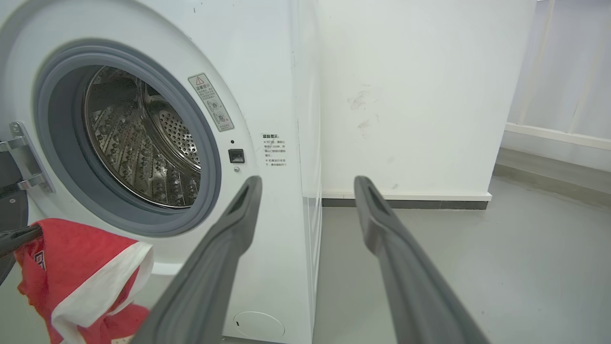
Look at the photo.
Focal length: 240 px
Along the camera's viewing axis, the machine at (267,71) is 28.3cm out.
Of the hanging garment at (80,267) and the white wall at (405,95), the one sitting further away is the white wall.
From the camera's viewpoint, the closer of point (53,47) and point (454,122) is point (53,47).
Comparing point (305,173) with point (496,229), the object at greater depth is point (496,229).
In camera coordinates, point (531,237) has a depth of 80.9cm.
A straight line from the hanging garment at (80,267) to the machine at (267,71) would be 28.8cm long.
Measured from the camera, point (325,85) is 86.0cm away.
